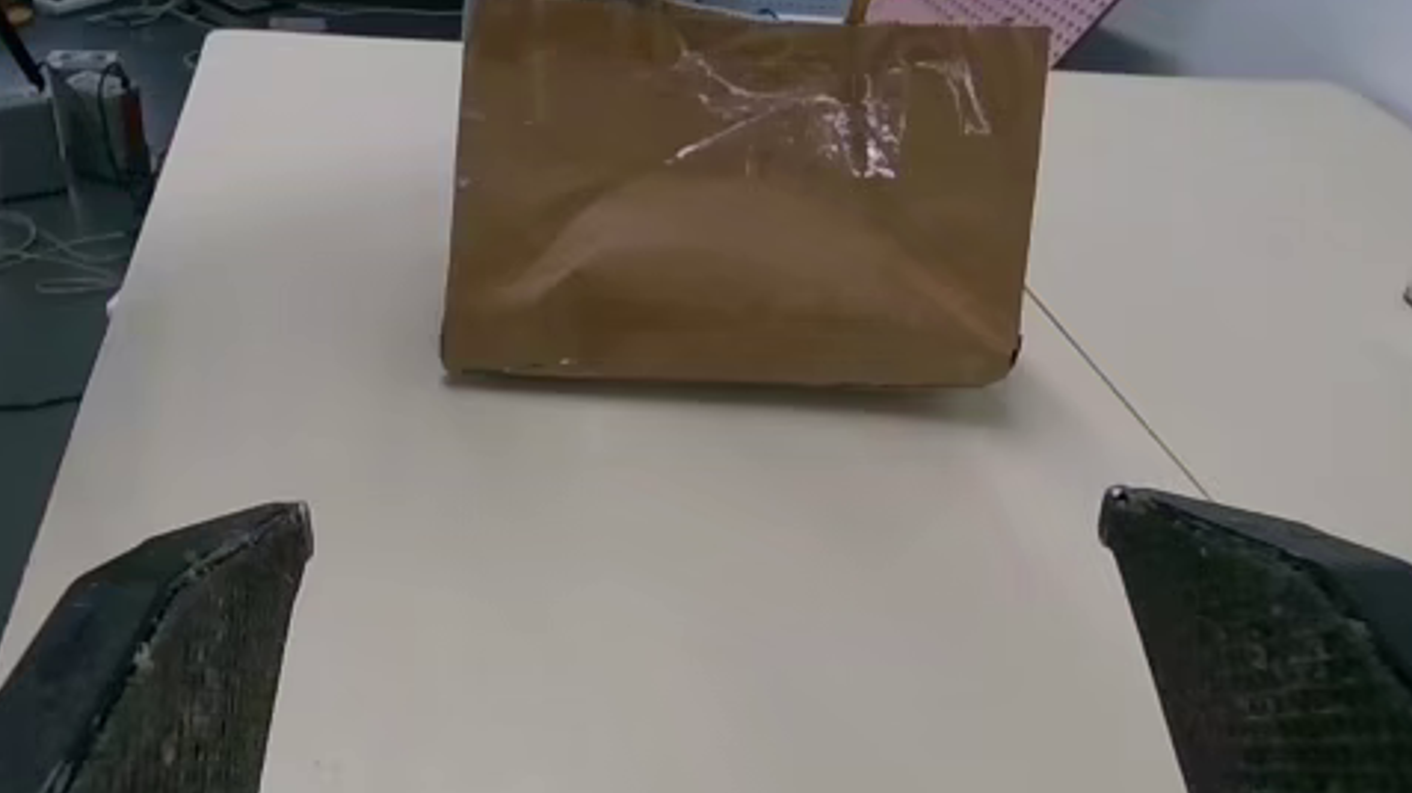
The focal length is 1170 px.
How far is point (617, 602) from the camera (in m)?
0.320
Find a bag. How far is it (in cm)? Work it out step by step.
Position in the image: (706, 193)
Edge pixels: (467, 77), (1043, 106)
Span in the image = sqrt((1043 - 467)^2 + (106 - 77)^2) = 577 px
True span: about 19.4 cm
Distance = focal length * true span / span in the image = 1170 * 19.4 / 577 = 39.3 cm
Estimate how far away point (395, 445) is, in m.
0.364
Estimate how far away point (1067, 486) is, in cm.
38.4
